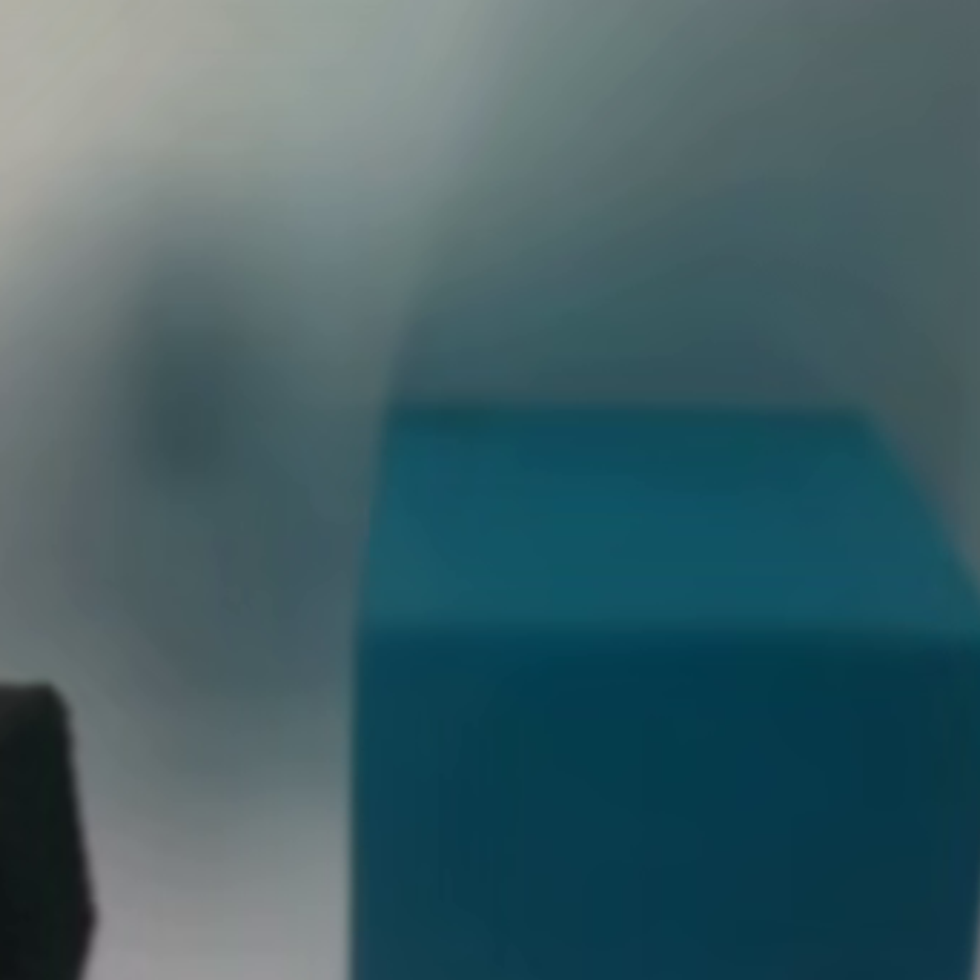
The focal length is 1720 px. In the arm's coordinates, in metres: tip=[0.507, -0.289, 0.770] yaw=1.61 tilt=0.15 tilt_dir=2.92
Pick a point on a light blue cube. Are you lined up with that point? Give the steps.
Light blue cube: pixel (669, 680)
Going straight down, the gripper lands at: (614, 760)
Gap right in the picture ≈ 0.002 m
Gap up in the picture ≈ 0.011 m
Picture right, in the arm's axes = (cos(yaw), sin(yaw)) = (cos(1.61), sin(1.61)) = (-0.039, 0.999)
Picture up, in the arm's axes = (-sin(yaw), cos(yaw)) = (-0.999, -0.039)
Move = gap right · picture right + gap up · picture up = 0.002 · (-0.039, 0.999) + 0.011 · (-0.999, -0.039) = (-0.011, 0.002) m
Goal = tip + move = (0.507, -0.289) + (-0.011, 0.002) = (0.496, -0.287) m
Distance to move = √((-0.011)² + 0.002²) = 0.011 m
Lined up (within 0.02 m)? 0.011 < 0.02, so yes
